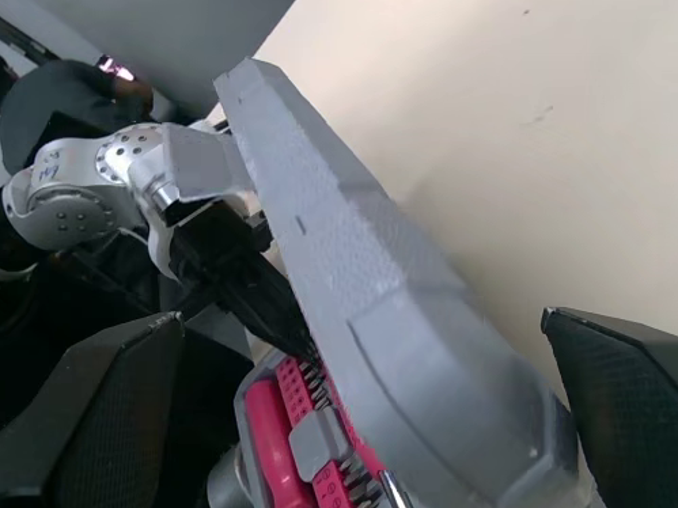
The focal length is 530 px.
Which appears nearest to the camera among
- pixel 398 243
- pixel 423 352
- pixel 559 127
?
pixel 423 352

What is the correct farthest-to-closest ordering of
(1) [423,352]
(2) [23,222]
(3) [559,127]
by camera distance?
1. (2) [23,222]
2. (3) [559,127]
3. (1) [423,352]

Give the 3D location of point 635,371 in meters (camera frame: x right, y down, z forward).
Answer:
(0.040, 0.016, 0.073)

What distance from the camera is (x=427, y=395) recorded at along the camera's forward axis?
0.077 meters

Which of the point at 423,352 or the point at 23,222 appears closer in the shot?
the point at 423,352

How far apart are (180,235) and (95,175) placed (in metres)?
0.079

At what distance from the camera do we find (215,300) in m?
0.287

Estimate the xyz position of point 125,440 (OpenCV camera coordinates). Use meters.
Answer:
(-0.029, 0.026, 0.070)

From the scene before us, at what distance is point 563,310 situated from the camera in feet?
0.288

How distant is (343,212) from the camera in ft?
0.358

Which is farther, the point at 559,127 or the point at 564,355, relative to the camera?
the point at 559,127

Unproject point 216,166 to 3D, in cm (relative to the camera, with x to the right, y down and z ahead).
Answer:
(-6.2, -4.4, 27.1)

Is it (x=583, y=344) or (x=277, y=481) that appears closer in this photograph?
(x=583, y=344)

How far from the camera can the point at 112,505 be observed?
6.6 cm

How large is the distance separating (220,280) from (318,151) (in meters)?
0.159

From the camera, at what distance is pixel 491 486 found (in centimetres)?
7.9

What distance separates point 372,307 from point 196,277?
0.216 meters

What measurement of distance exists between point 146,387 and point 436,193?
0.759ft

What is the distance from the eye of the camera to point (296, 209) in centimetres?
12.3

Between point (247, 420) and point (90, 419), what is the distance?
24.3cm

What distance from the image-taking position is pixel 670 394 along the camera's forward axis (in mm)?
66

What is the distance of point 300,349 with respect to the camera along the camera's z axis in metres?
0.273
